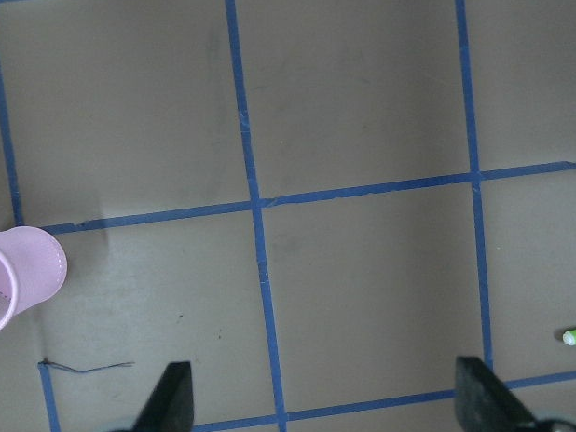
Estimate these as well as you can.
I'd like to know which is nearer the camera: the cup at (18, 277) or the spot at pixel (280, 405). cup at (18, 277)
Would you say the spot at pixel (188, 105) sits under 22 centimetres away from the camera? No.
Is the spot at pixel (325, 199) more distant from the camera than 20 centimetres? Yes.
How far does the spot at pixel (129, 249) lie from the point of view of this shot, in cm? 46.1
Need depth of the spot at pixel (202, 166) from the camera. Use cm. 45.5
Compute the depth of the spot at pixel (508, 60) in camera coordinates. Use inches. 18.0
